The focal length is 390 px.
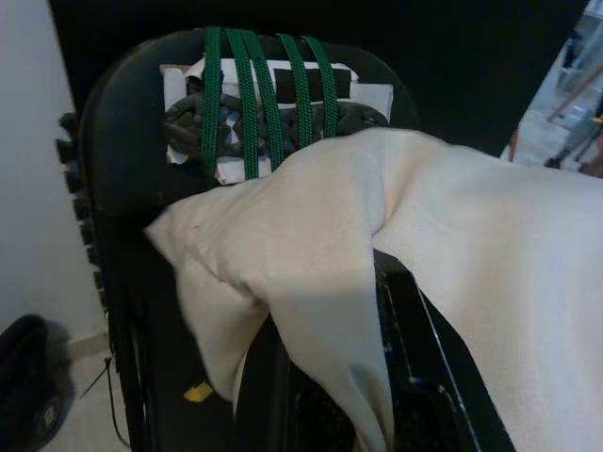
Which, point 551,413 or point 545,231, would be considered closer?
point 551,413

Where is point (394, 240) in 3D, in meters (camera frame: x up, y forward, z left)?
(-0.004, 0.110, -0.025)

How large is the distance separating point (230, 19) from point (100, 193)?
24.2cm

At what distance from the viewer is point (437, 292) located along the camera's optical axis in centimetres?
9.7

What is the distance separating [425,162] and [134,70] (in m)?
0.333

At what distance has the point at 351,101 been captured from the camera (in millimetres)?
439

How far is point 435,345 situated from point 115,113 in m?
0.393

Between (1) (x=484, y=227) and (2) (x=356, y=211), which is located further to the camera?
(1) (x=484, y=227)

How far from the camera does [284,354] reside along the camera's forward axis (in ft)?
0.209

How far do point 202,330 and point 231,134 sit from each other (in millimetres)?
331

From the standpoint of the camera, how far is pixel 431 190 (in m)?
0.127

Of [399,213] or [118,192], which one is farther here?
[118,192]

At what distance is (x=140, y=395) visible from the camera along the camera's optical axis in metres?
0.460

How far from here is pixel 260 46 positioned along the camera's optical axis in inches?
15.93

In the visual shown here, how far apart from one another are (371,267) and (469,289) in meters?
0.044

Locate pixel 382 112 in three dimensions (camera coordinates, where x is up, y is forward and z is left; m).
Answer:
(0.138, 0.464, -0.092)

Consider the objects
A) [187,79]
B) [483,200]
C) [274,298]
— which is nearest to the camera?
[274,298]

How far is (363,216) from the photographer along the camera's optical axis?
0.073 metres

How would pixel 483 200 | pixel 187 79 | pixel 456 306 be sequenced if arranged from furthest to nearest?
pixel 187 79 → pixel 483 200 → pixel 456 306

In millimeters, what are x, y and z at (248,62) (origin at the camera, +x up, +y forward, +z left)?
(167, 389, 59)

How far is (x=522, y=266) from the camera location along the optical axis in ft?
0.326

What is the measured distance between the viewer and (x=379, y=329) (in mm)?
62

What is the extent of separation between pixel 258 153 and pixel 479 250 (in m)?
0.329
